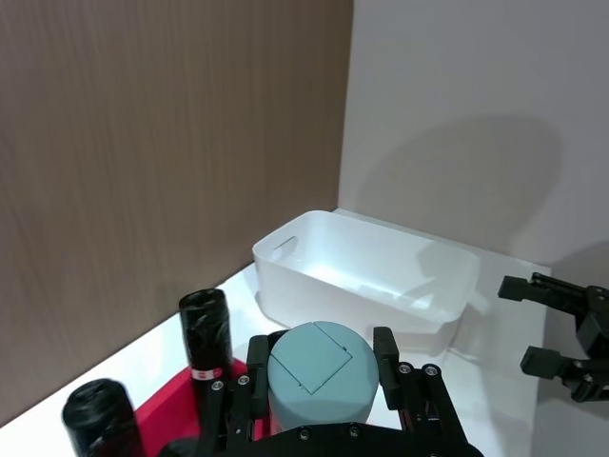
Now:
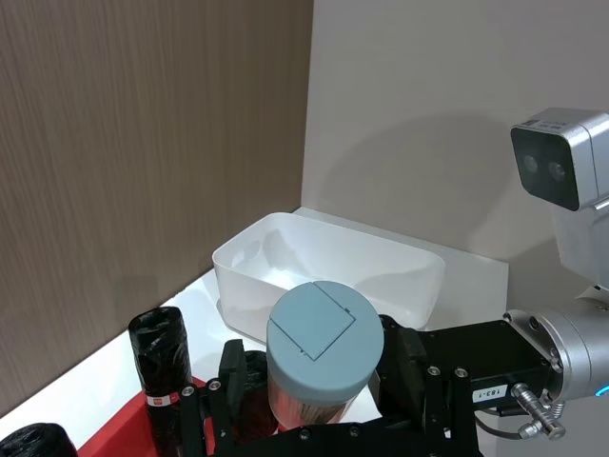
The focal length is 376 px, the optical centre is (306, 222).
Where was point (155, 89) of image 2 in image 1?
[205, 90]
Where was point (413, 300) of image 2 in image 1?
[448, 299]
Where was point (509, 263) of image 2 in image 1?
[551, 267]
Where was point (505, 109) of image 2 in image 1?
[549, 109]
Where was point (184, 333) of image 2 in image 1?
[227, 313]
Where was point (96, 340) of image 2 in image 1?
[146, 322]
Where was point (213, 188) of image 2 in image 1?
[255, 185]
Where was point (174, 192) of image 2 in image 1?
[219, 188]
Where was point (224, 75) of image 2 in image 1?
[267, 78]
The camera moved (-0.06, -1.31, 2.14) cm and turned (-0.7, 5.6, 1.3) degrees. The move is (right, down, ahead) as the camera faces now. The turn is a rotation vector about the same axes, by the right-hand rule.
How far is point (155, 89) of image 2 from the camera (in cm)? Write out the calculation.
Same point in image 1: (205, 90)
Lens distortion: small
Without the rotation = (205, 90) rotated by (0.7, -5.6, -1.3) degrees = (161, 83)
Shift in x = 161 − 155 = 6 px, too small to triangulate
Estimated depth ≈ 48.2 cm
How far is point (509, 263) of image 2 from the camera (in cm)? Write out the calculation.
Same point in image 1: (551, 267)
Lens distortion: small
Without the rotation = (551, 267) rotated by (0.7, -5.6, -1.3) degrees = (502, 255)
Shift in y = 255 − 263 = -8 px, too small to triangulate
Estimated depth ≈ 75.4 cm
